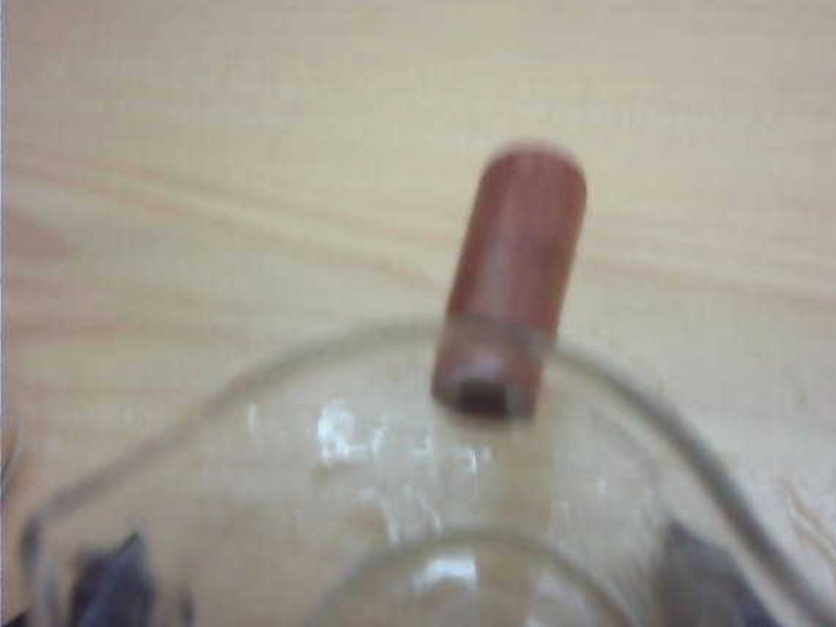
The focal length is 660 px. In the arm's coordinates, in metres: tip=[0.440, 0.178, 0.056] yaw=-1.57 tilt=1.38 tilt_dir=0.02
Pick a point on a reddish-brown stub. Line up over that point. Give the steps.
Reddish-brown stub: pixel (519, 246)
Spot straight below the gripper: (428, 579)
Gap right in the picture ≈ 0.016 m
Gap up in the picture ≈ 0.027 m
Picture right, in the arm's axes = (cos(yaw), sin(yaw)) = (cos(-1.57), sin(-1.57)) = (0.001, -1.000)
Picture up, in the arm's axes = (-sin(yaw), cos(yaw)) = (1.000, 0.001)
Move = gap right * picture right + gap up * picture up = 0.016 * (0.001, -1.000) + 0.027 * (1.000, 0.001) = (0.027, -0.016) m
New position = tip + move = (0.440, 0.178) + (0.027, -0.016) = (0.467, 0.162) m
Length of the move = sqrt(0.027^2 + (-0.016)^2) = 0.031 m
Lined up to begin with (within 0.02 m)? 0.031 >= 0.02, so no
